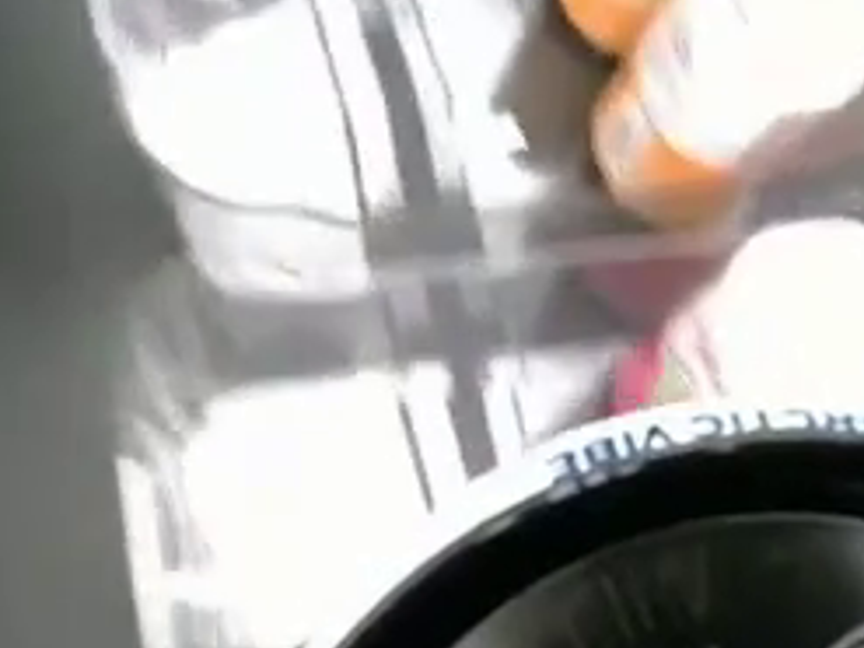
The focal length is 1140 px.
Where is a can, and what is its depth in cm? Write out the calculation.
Position in the image: (771, 29)
Edge pixels: (662, 13), (822, 114)
Apparent size = √((822 − 662)² + (114 − 13)²) = 189 px
Actual size ≈ 6.1 cm
Depth = focal length × actual size / apparent size = 1140 × 6.1 / 189 = 36.8 cm
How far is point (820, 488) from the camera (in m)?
0.072
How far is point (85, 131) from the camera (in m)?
0.398
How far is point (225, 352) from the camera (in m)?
0.397
